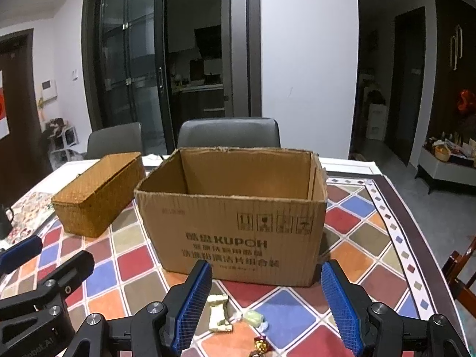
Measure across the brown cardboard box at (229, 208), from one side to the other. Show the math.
True size ≈ 20.4 cm
Edge pixels: (225, 279), (233, 148)
Apparent size = √((233 − 225)² + (279 − 148)²) = 131 px
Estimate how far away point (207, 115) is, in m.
3.29
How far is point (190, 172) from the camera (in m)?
0.38
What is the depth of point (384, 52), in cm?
261.4
